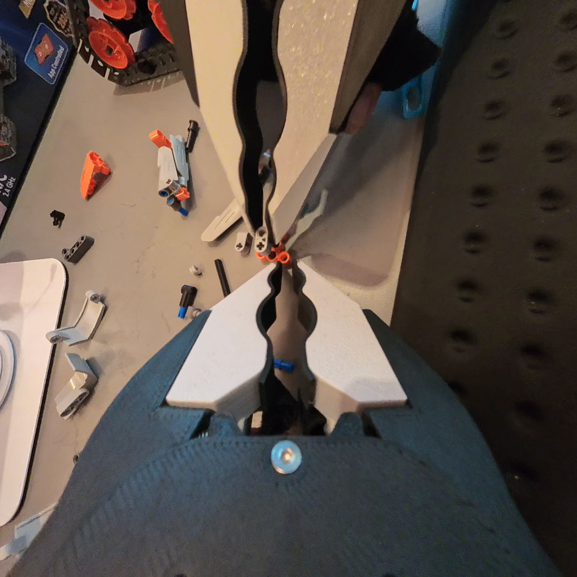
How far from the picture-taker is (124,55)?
0.233 meters

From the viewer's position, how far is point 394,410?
6.2 cm

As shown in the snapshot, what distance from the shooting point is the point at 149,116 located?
0.232 m

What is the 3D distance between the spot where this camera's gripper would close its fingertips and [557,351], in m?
0.124

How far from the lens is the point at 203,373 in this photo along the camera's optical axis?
7.0cm

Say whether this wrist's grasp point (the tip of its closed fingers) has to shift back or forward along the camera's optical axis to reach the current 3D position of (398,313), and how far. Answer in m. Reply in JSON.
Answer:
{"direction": "back", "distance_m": 0.031}

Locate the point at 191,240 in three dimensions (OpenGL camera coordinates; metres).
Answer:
(-0.075, 0.037, -0.187)

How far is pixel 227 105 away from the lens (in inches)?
3.97

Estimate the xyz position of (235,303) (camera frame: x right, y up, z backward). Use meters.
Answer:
(-0.021, -0.006, -0.098)

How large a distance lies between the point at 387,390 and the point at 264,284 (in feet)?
0.213

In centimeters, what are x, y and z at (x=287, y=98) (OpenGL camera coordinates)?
(0.0, 7.1, -9.0)

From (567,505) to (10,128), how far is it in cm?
51.1

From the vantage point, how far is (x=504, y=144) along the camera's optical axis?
0.358 feet

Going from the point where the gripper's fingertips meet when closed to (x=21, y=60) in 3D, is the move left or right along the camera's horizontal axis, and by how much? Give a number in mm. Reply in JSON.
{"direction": "left", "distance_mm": 291}

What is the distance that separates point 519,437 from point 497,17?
0.192m

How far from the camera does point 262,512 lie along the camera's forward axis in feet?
0.138

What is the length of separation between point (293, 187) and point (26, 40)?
39.6 cm

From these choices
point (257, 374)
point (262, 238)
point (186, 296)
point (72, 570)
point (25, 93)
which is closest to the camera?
point (72, 570)

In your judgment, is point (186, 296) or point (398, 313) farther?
point (186, 296)

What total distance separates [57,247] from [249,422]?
0.264 m

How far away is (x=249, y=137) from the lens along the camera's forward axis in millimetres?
108

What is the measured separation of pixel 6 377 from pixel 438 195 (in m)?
0.366

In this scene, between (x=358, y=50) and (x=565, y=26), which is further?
(x=565, y=26)

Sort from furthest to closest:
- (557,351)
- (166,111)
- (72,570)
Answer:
(166,111) → (557,351) → (72,570)

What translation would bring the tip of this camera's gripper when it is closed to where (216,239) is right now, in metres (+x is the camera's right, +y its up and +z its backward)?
(-0.054, 0.021, -0.028)

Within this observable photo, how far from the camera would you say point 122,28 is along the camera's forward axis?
0.741 feet

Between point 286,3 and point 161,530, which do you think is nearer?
point 161,530
